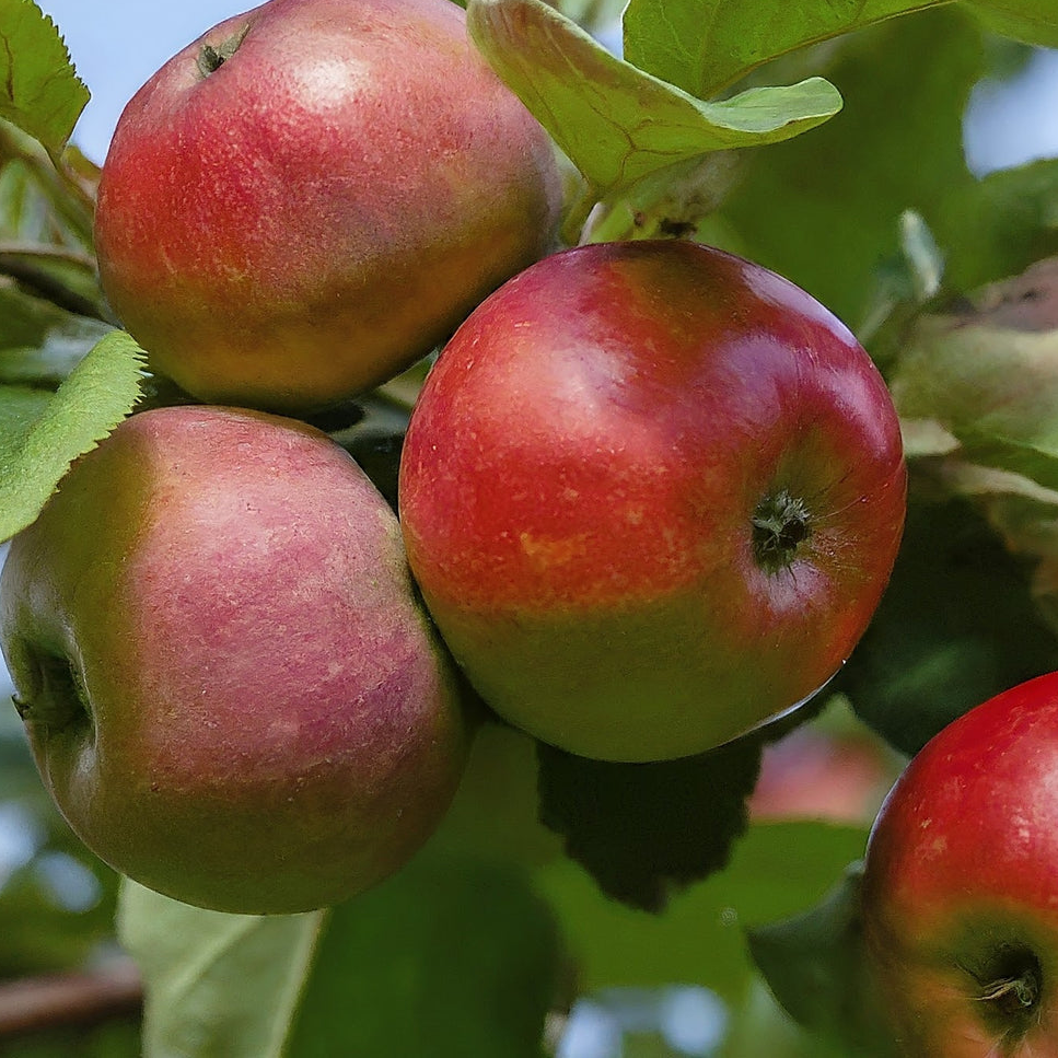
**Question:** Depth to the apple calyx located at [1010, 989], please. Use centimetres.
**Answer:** 31.8 cm

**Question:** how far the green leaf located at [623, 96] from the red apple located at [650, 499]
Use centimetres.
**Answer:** 5.5 cm

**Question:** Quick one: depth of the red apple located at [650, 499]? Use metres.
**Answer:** 0.296 m

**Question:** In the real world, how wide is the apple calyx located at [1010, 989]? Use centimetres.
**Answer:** 1.2 cm

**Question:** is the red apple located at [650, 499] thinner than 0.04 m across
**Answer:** No

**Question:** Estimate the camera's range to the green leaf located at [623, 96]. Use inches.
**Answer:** 11.6 in

